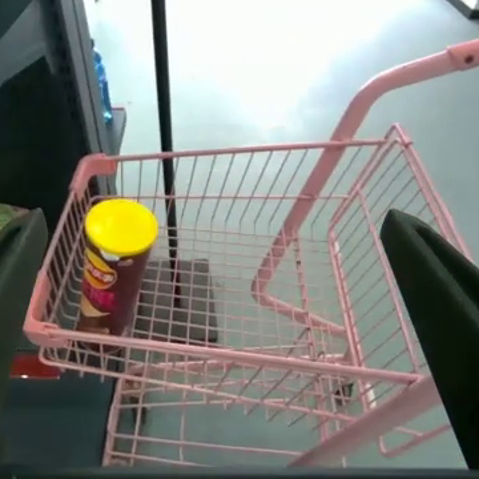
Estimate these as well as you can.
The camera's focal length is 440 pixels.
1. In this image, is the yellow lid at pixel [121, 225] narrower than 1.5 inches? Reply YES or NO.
NO
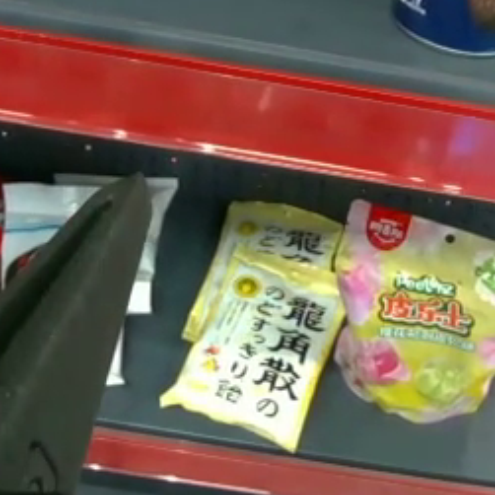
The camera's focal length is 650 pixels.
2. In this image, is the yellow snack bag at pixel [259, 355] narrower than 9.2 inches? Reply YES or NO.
YES
